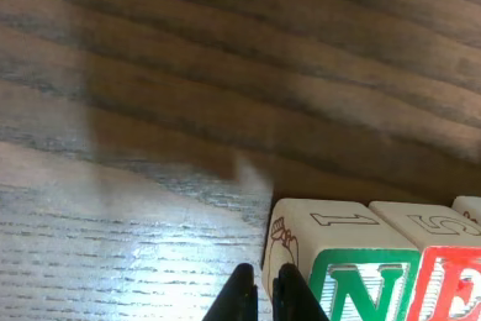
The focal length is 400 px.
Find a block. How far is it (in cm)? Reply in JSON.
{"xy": [355, 259], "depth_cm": 9.4}
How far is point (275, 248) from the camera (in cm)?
11.4
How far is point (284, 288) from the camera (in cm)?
8.1
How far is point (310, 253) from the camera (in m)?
0.094
